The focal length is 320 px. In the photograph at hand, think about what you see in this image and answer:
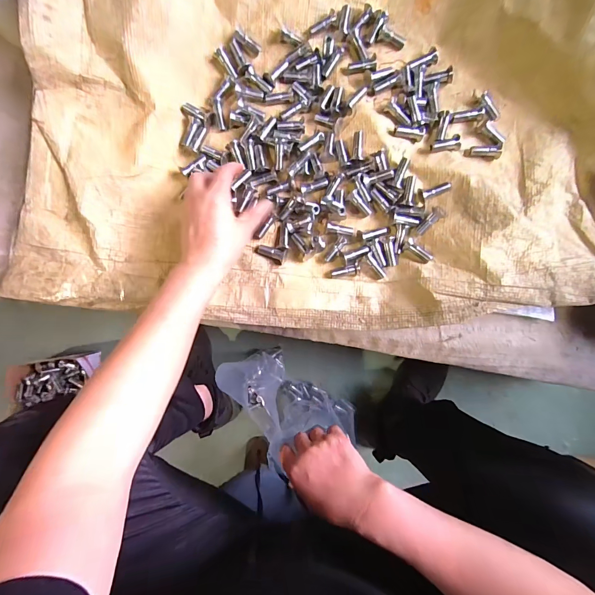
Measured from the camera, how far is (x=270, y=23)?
40.8cm

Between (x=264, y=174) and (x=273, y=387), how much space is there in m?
0.425

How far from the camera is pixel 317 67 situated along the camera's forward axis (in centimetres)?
41.5

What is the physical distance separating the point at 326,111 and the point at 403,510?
17.65 inches

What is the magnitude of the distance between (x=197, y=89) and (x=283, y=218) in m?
0.198

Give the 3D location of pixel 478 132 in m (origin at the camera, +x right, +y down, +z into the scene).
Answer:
(0.232, -0.210, 0.414)

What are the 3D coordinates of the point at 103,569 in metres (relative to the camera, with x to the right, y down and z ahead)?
(-0.127, 0.179, 0.213)

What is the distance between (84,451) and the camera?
0.232m

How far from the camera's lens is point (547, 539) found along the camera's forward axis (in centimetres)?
32.8

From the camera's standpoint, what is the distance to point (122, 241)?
38.7 centimetres

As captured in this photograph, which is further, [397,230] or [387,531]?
[397,230]

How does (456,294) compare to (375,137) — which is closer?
(456,294)

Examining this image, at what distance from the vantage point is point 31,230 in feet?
1.223

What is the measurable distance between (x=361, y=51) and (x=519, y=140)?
232mm

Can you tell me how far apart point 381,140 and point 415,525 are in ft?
1.345

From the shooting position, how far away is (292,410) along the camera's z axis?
0.654 meters

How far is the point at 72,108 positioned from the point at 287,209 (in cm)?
26.8

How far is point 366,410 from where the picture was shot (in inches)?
27.17

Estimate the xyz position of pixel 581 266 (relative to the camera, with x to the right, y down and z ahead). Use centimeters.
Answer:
(32.1, -3.5, 36.7)

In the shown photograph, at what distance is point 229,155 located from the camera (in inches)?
16.10
